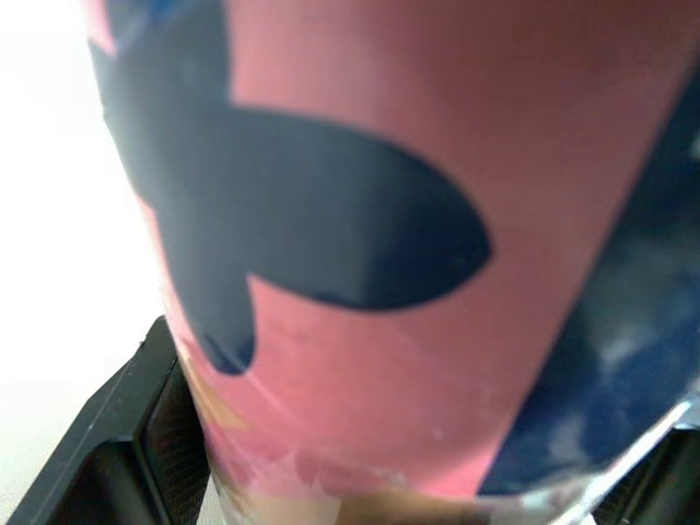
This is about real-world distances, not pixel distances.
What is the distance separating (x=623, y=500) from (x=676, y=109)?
5.8 centimetres

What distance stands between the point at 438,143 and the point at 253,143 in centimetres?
1.8

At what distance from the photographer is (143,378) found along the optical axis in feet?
0.213

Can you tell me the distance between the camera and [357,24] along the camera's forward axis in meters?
0.036

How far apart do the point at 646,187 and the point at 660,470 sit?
0.145 feet

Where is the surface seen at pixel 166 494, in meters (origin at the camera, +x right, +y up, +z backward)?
(-0.027, -0.035, -0.064)

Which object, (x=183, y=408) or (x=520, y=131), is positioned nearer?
(x=520, y=131)

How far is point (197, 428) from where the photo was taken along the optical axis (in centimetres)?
7.0

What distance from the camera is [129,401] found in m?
0.062

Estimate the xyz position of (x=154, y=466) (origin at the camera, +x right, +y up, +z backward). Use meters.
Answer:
(-0.028, -0.029, -0.060)

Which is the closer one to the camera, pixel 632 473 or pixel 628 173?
pixel 628 173

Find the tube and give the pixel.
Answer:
[383,219]

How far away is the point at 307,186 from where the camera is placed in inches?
1.68

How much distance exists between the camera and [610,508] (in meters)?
0.068

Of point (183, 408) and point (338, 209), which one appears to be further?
point (183, 408)

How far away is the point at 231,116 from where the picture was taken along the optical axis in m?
0.042

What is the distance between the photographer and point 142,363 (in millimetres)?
68

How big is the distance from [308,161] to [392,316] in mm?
19
